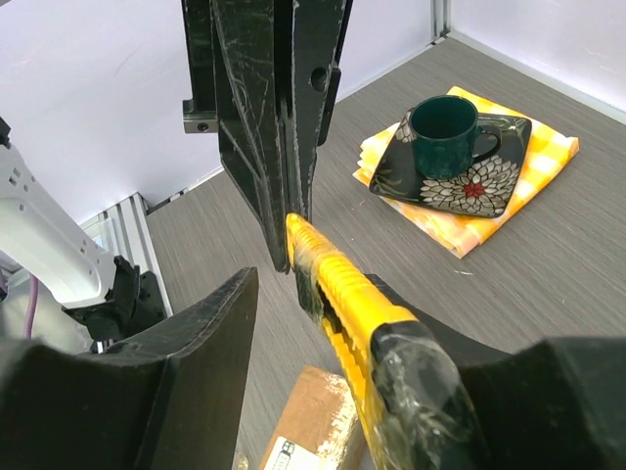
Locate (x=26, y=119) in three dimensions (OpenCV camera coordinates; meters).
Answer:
(-0.454, -0.181, 0.598)

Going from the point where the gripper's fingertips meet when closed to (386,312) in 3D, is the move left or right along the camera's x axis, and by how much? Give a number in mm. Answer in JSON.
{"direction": "right", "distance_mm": 17}

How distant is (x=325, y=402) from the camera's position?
0.37 meters

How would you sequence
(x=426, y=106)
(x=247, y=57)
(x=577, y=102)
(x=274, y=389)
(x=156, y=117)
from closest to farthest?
(x=247, y=57), (x=274, y=389), (x=426, y=106), (x=577, y=102), (x=156, y=117)

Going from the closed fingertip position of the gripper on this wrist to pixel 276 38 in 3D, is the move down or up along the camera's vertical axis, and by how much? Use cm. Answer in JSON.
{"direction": "up", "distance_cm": 9.4}

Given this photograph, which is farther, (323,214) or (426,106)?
(323,214)

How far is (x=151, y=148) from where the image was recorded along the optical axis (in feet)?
2.37

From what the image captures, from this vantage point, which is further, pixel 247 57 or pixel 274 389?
pixel 274 389

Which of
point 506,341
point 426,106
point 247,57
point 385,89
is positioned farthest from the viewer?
point 385,89

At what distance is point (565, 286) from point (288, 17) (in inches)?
17.77

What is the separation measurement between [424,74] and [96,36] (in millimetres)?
557

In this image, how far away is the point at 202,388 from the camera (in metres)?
0.08

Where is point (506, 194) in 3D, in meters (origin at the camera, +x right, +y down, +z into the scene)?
(0.251, -0.053, 0.499)

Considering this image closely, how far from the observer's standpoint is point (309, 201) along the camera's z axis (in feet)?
0.55

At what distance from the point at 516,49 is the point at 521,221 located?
37.5 centimetres

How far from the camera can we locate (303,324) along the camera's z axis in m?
0.51

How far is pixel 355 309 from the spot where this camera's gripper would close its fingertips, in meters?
0.07

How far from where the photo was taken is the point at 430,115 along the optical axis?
0.54 m

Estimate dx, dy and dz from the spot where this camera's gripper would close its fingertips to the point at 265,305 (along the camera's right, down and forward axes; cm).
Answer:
(-6.6, 8.3, 39.2)

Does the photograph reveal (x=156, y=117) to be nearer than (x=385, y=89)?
Yes

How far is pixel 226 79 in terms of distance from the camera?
0.17m

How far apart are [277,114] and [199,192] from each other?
595 millimetres

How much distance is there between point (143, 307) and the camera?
1.749 ft

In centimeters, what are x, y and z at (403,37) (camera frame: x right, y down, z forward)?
(18.8, -41.6, 80.5)

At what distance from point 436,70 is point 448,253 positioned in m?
0.40

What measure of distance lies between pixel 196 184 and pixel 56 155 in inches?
9.75

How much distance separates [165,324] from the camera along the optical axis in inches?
3.57
